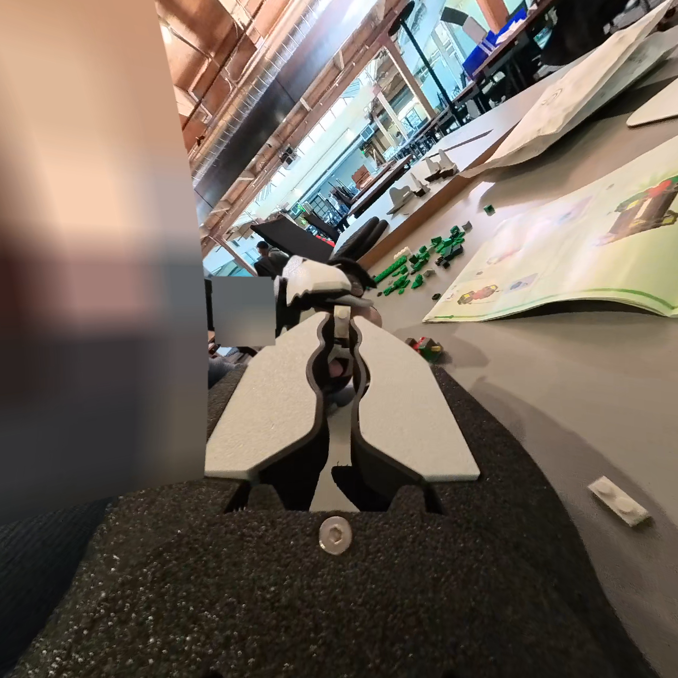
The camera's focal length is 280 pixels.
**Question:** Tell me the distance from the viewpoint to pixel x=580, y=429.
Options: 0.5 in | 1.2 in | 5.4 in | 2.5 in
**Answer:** 5.4 in

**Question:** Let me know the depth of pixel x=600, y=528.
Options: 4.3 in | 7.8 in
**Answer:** 4.3 in

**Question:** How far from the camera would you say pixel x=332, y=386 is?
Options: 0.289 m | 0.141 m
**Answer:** 0.289 m

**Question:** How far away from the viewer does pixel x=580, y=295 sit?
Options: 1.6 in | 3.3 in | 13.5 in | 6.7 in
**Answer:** 6.7 in

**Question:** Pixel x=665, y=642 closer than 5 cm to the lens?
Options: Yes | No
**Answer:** No

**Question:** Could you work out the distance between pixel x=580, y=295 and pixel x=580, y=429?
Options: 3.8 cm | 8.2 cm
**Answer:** 8.2 cm

